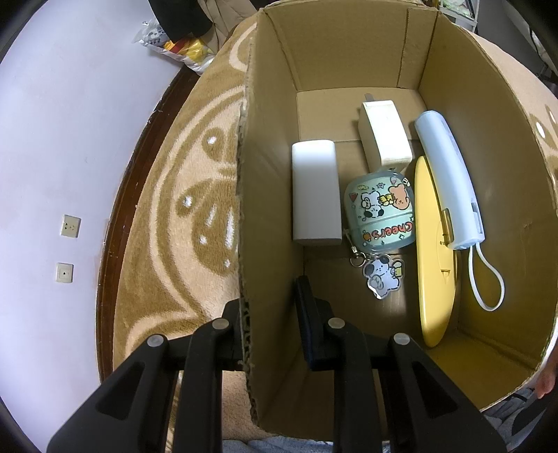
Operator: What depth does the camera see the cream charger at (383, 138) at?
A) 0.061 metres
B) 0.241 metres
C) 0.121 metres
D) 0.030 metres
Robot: C
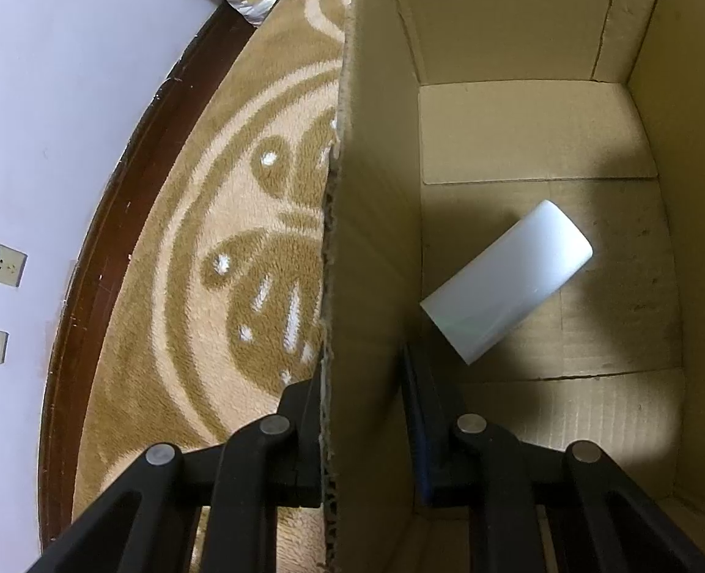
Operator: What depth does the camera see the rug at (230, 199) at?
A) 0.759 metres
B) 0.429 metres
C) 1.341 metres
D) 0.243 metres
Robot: D
